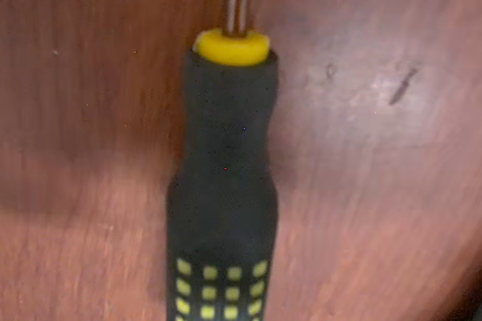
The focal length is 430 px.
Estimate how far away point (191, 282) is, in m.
0.094
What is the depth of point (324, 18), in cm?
8.9
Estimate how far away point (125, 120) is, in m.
0.100
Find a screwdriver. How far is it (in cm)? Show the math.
Pixel: (221, 210)
Opposite edges: (184, 67), (277, 67)
Apparent size = 277 − 184 = 93 px
True size ≈ 1.8 cm
Depth = focal length × true size / apparent size = 430 × 1.8 / 93 = 8.3 cm
